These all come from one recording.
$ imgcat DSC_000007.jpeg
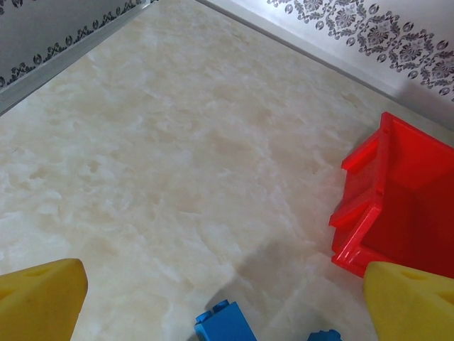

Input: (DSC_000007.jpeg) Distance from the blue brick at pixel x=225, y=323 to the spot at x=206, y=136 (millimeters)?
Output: approx 204 mm
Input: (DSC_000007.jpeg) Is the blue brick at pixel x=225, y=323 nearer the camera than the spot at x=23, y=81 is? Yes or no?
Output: yes
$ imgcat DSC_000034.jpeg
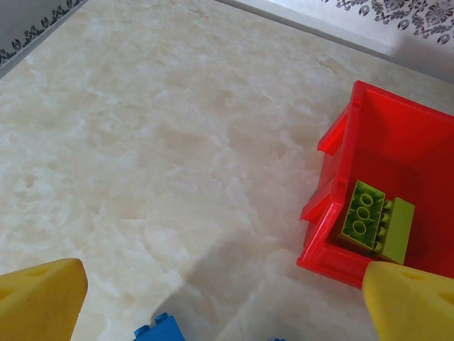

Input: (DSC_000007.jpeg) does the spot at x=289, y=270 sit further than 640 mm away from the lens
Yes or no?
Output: no
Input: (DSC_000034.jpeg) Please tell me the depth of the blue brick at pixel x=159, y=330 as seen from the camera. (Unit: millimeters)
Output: 193 mm, roughly.
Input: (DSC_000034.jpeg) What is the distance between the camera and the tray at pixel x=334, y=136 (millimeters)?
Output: Maybe 290 mm.
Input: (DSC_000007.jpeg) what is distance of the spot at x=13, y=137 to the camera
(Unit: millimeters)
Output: Close to 271 mm.
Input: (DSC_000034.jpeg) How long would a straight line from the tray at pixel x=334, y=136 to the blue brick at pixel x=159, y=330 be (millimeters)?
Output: Estimated: 239 mm.
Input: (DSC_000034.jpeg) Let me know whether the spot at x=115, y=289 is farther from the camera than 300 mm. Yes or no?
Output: no
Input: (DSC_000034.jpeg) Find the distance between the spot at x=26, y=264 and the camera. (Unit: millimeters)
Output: Roughly 230 mm from the viewpoint.
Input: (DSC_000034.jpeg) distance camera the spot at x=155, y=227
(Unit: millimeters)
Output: The camera is 258 mm from the spot at x=155, y=227.
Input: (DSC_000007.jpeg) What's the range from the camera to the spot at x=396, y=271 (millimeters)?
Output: About 81 mm.
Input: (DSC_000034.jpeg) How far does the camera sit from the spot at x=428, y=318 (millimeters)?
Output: Its depth is about 66 mm.
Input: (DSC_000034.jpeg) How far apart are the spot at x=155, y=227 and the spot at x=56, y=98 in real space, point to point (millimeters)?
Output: Straight line: 192 mm.
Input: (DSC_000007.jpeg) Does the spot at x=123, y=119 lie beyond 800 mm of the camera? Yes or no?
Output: no
